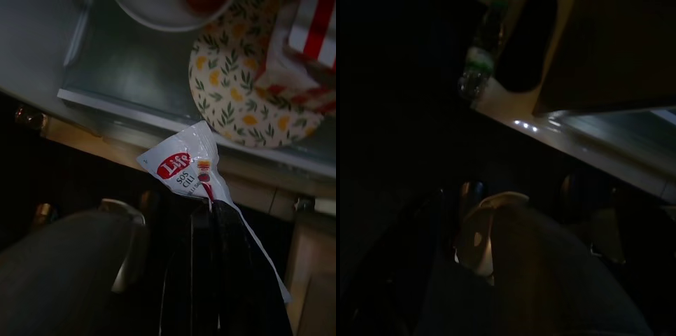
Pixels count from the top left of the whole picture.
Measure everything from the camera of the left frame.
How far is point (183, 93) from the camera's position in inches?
12.03

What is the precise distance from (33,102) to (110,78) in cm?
8.3

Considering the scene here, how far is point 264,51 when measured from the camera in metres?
0.282

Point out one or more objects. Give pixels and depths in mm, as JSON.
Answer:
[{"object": "open fridge shelf", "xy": [173, 85], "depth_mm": 308}, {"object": "chili sauce sachet", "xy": [184, 169], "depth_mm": 126}, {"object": "floral plate", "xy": [242, 92], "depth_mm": 290}]

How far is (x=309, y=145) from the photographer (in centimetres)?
28.9

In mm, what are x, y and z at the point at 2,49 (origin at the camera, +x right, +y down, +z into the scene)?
(-127, -91, 223)

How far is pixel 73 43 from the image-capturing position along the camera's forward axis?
11.95 inches

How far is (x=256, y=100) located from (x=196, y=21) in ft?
0.324

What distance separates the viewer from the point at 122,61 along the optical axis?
0.313 meters

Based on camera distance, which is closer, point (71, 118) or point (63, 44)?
point (63, 44)

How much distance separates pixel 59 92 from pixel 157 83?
0.105 meters

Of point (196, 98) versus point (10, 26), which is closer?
point (10, 26)

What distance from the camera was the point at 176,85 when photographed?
1.007ft

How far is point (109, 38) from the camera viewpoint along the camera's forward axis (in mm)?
311

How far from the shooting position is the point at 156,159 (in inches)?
5.24

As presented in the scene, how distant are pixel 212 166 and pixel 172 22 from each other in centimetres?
20.9

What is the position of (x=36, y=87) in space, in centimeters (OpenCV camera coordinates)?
(-12.5, -7.8, 27.6)
